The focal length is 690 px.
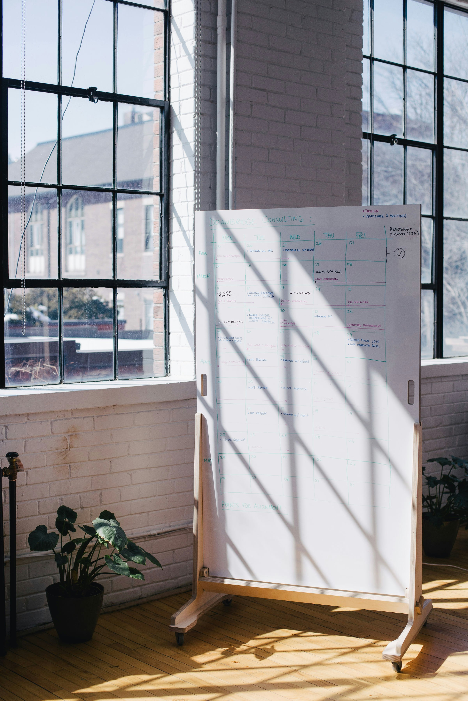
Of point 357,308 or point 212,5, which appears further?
point 212,5

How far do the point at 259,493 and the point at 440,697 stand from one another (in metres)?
0.98

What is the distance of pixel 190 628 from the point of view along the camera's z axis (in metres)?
2.80

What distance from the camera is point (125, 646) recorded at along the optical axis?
2.72 meters

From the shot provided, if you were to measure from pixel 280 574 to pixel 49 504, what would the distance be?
100 cm

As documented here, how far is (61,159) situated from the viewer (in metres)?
3.05

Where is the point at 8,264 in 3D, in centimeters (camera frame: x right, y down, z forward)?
(-95, -36, 292)

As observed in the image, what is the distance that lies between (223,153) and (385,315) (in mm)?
1163

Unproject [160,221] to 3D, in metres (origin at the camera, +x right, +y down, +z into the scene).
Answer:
(-0.36, -0.63, 3.39)

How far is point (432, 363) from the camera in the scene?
432cm

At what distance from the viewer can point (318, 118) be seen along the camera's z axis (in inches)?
140

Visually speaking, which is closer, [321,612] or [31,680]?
[31,680]

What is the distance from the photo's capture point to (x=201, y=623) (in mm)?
2951

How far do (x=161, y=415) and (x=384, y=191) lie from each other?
6.78 ft

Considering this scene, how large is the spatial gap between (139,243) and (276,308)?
87 cm

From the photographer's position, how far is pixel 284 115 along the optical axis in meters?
3.43

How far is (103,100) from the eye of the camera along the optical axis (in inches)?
124

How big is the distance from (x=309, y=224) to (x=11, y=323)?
1.31 m

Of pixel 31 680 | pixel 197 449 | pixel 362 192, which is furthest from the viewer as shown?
pixel 362 192

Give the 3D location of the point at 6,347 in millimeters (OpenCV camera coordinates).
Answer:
(-959, -11, 2934)

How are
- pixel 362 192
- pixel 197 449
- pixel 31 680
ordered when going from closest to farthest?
pixel 31 680
pixel 197 449
pixel 362 192

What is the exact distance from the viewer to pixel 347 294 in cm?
272
